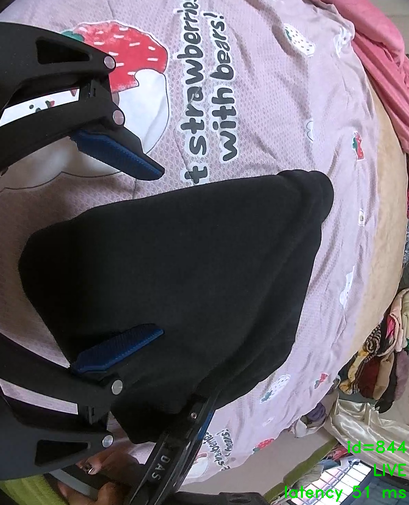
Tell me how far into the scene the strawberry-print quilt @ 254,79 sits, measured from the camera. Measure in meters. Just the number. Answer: 0.157
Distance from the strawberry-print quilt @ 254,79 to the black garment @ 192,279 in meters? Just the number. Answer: 0.201
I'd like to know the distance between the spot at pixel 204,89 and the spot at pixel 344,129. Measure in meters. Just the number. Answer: 0.276
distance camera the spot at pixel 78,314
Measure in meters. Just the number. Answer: 0.099
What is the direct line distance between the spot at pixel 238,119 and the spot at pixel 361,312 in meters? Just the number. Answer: 0.727
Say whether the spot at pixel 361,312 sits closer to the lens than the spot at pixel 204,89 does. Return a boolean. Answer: False
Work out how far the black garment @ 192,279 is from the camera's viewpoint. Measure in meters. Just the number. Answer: 0.130
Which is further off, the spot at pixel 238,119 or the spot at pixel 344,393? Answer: spot at pixel 344,393
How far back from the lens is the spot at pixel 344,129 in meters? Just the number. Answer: 0.259
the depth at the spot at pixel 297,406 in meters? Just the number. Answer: 0.425
